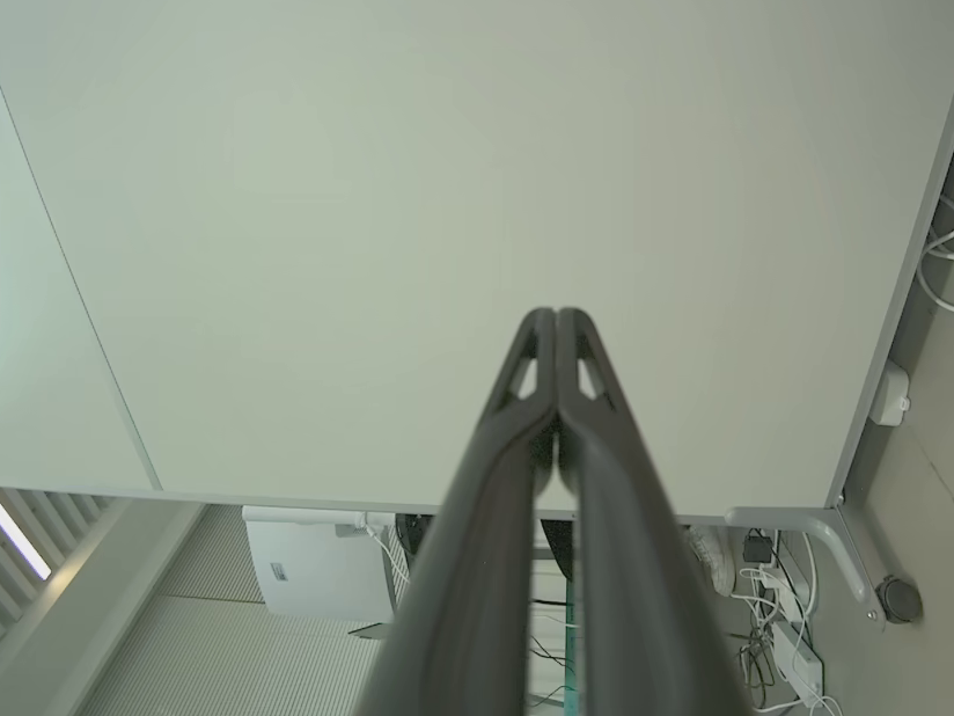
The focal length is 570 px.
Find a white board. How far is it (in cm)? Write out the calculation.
Pixel: (413, 110)
Edge pixels: (46, 198), (925, 198)
Apparent span = 925 - 46 = 879 px
Actual span ≈ 114.9 cm
Distance from the camera = focal length · actual span / apparent span = 570 · 114.9 / 879 = 74.5 cm
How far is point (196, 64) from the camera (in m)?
0.65
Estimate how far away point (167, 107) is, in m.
0.68
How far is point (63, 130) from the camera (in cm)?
69.1
